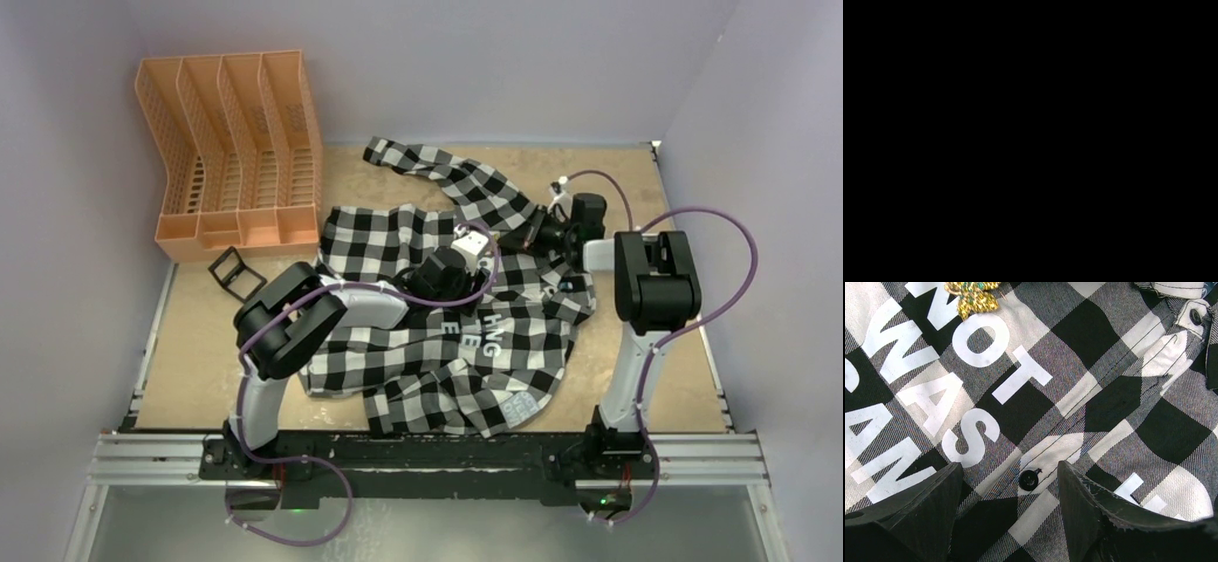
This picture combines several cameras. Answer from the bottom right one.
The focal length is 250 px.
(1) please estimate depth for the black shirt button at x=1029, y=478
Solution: 154 millimetres.
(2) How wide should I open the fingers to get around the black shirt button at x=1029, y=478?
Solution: 12 millimetres.
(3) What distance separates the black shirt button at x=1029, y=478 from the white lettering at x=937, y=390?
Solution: 78 millimetres.
